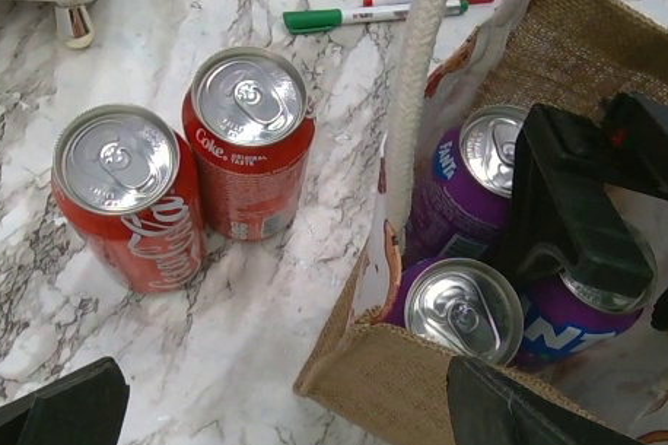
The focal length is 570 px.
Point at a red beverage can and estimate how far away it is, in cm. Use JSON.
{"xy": [124, 174], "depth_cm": 24.7}
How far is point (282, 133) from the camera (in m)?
0.263
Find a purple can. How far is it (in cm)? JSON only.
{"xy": [458, 218], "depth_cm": 27.2}
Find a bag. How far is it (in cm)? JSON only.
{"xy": [581, 47], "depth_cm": 29.0}
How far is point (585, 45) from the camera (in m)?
0.287
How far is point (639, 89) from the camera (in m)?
0.297
